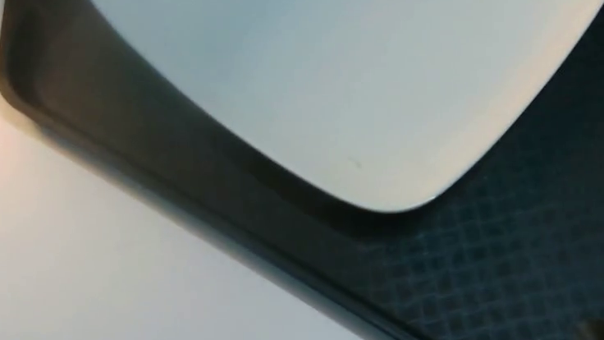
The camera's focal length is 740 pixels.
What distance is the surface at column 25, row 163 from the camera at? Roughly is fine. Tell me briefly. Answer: 41 centimetres from the camera.
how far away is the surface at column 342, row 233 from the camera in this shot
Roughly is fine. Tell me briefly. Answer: 39 centimetres, roughly.
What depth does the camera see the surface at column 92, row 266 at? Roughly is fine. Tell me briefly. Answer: Roughly 39 centimetres from the viewpoint.
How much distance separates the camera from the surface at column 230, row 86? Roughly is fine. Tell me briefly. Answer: Estimated at 42 centimetres.
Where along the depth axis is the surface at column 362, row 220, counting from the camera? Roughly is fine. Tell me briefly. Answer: It's roughly 39 centimetres from the lens.
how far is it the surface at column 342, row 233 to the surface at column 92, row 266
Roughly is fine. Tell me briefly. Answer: About 13 centimetres.
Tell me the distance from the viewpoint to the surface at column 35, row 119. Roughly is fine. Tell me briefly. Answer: Depth: 42 centimetres.
